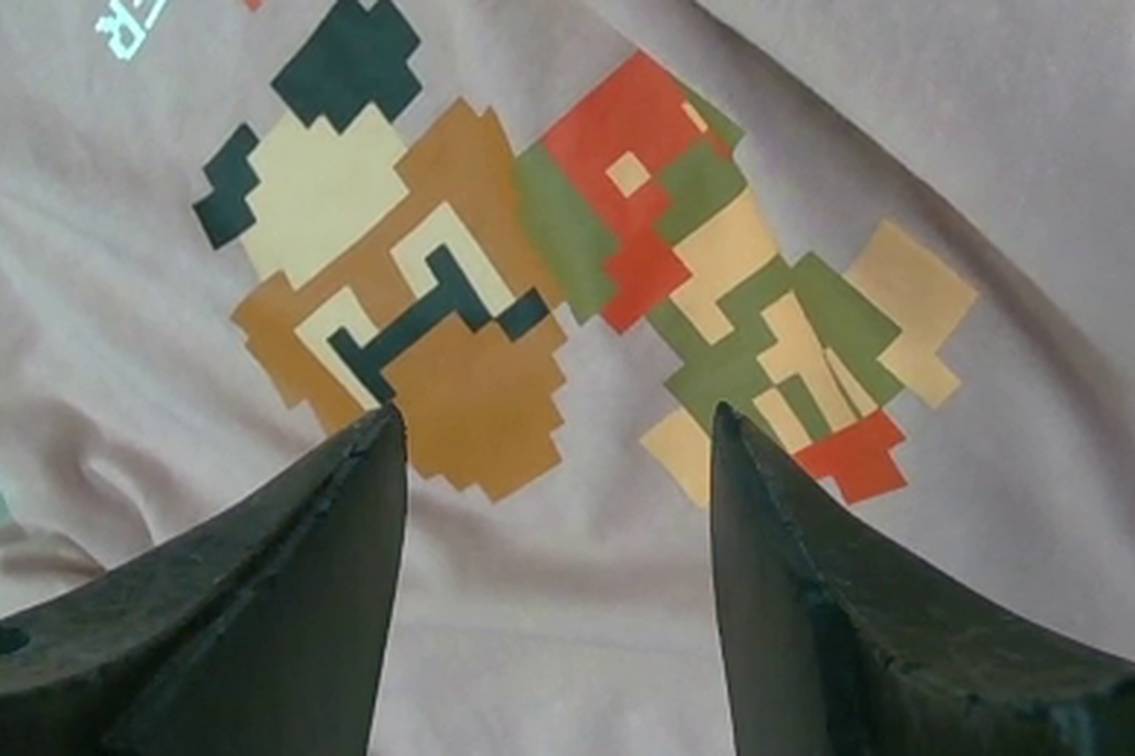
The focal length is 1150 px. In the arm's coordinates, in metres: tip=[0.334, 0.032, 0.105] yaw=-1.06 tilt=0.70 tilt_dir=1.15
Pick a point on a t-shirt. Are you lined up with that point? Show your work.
T-shirt: at (263, 24)
Going straight down, the gripper lands at: (777, 255)
Offset right in the image ≈ -0.127 m
Offset up in the image ≈ 0.039 m
Image right, in the arm's axes = (cos(yaw), sin(yaw)) = (cos(-1.06), sin(-1.06)) = (0.489, -0.872)
Image up, in the arm's axes = (-sin(yaw), cos(yaw)) = (0.872, 0.489)
Move = offset right · image right + offset up · image up = -0.127 · (0.489, -0.872) + 0.039 · (0.872, 0.489) = (-0.028, 0.130) m
Target = tip + move = (0.334, 0.032) + (-0.028, 0.130) = (0.306, 0.162) m
Length of the move = √((-0.028)² + 0.130²) = 0.133 m
Lined up (within 0.02 m)? 0.133 ≥ 0.02, so no
